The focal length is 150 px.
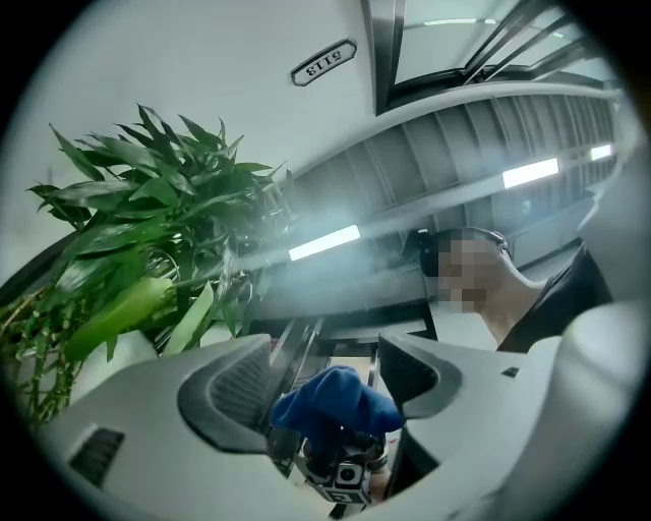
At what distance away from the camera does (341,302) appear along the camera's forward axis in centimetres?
264.3

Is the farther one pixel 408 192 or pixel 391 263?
pixel 391 263

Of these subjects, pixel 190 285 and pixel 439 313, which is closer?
pixel 190 285

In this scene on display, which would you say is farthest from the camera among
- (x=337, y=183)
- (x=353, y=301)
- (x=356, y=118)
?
(x=353, y=301)

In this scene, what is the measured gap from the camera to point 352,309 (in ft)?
8.642

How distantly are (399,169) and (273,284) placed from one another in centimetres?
305.3

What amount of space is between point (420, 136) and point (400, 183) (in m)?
0.644

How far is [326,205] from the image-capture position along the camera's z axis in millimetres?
2169

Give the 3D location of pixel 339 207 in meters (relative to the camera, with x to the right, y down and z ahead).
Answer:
(0.207, -0.748, 2.124)

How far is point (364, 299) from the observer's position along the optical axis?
2432 mm

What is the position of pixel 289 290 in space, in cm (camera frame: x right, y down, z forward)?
(-73.5, 65.0, 311.7)

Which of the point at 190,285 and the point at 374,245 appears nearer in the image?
the point at 190,285

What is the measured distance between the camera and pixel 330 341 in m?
2.733

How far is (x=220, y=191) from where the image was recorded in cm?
31.1

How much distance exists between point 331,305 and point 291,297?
0.917 metres

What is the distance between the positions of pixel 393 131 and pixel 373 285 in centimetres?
210.1

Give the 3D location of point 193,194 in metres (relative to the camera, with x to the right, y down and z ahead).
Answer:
(-0.261, -0.129, 0.238)

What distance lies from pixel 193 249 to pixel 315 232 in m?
2.189

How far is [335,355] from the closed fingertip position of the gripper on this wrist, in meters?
3.100

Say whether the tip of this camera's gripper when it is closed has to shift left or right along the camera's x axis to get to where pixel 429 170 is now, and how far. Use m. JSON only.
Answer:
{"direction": "right", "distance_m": 1.288}

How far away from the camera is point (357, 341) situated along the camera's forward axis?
2.446 metres

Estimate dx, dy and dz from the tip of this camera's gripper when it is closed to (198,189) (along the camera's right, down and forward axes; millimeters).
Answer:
(-306, -219, 176)

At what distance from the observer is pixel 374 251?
2249 mm

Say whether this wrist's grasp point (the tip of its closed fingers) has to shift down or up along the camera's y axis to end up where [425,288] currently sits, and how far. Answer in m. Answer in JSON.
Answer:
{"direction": "down", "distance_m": 0.374}

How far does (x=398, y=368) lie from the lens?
7.9 cm

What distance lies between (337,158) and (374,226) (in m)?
1.042

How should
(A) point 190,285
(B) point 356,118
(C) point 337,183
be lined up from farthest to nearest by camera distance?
(C) point 337,183
(B) point 356,118
(A) point 190,285
